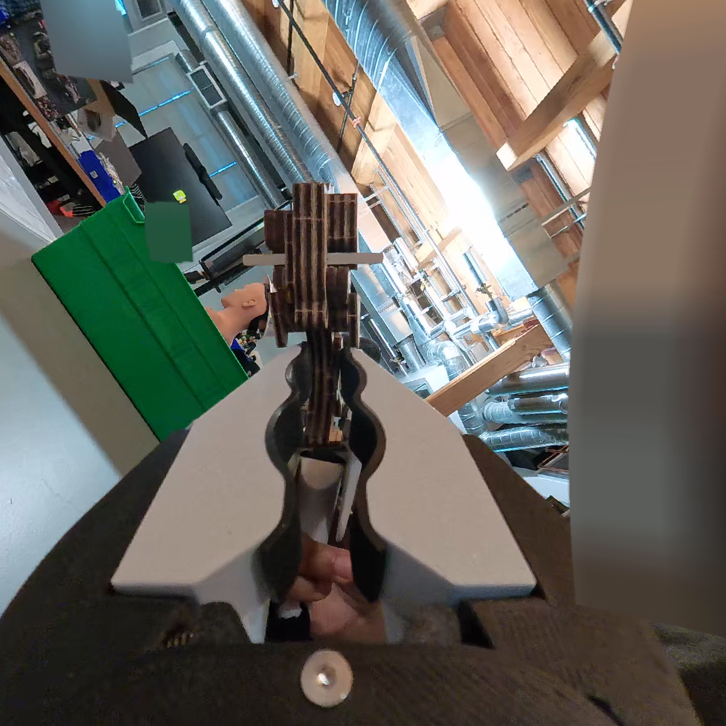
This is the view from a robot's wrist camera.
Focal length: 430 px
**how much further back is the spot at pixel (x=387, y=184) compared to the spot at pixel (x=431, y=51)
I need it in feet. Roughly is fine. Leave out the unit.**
6

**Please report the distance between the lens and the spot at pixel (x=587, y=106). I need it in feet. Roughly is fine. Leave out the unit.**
9

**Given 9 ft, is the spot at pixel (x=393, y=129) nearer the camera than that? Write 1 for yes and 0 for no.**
0

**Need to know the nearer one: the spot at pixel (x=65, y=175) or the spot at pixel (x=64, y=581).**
spot at pixel (x=64, y=581)

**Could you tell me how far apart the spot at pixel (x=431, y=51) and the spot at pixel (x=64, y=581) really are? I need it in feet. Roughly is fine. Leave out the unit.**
11

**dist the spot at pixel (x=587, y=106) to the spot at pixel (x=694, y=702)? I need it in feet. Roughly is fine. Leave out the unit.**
11

